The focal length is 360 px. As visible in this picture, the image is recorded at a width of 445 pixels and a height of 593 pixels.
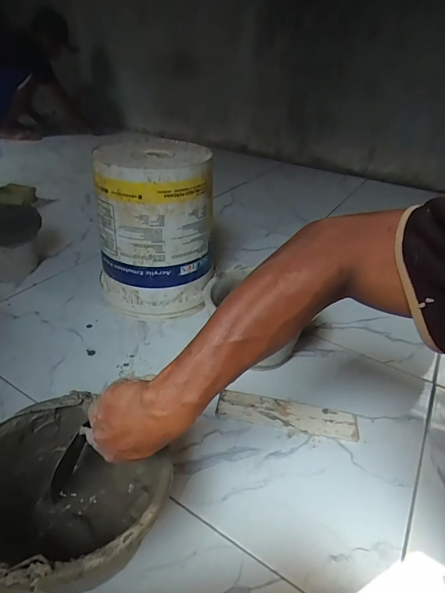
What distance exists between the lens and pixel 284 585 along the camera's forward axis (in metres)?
0.48

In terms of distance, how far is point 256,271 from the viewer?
34.5 cm

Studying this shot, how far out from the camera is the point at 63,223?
53.86 inches

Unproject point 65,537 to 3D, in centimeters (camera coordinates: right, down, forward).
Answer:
(-21.1, 32.4, 48.9)

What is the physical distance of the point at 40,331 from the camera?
2.831ft

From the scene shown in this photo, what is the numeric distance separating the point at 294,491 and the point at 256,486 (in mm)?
61

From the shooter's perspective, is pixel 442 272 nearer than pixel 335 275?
Yes

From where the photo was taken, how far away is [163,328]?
2.937 feet

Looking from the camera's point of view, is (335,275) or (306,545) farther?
(306,545)

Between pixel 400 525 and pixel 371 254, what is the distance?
47.8 cm

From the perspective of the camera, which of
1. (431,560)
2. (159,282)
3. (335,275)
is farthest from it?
(159,282)

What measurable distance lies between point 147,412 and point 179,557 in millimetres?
303

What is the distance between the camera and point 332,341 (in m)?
0.88

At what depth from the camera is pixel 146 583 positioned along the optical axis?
0.47 meters

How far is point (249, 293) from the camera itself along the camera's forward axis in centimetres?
33.8

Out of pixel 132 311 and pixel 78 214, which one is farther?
pixel 78 214

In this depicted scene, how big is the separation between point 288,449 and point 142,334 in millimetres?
424

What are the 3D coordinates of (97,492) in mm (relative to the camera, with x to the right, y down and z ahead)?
(-182, 285, 530)

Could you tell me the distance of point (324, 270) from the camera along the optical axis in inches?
12.25

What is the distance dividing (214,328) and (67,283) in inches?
33.16

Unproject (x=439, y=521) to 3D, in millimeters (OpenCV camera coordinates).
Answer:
(329, 342, 554)

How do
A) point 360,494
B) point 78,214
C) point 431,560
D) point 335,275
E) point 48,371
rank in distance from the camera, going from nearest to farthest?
1. point 335,275
2. point 431,560
3. point 360,494
4. point 48,371
5. point 78,214

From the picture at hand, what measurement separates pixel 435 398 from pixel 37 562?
735mm
